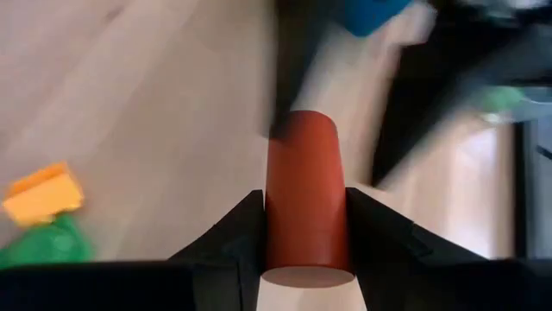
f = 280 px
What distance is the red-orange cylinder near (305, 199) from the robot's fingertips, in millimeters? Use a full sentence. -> From the fingertips, the distance to the red-orange cylinder near (305, 199) comes to 21 mm.
